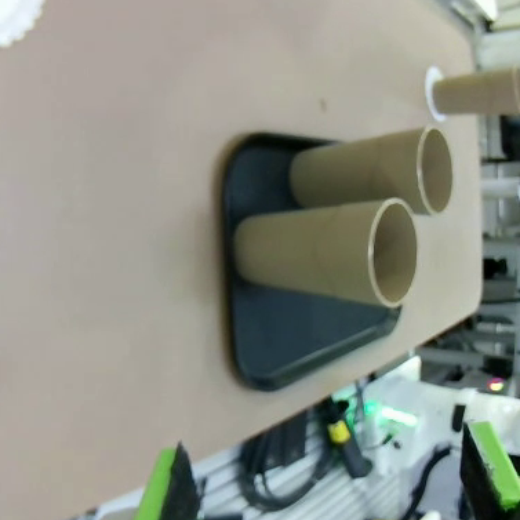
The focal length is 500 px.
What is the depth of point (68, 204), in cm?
34.3
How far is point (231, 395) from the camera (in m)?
0.480
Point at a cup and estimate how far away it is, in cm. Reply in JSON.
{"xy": [344, 251], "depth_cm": 37.9}
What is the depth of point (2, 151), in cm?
29.9
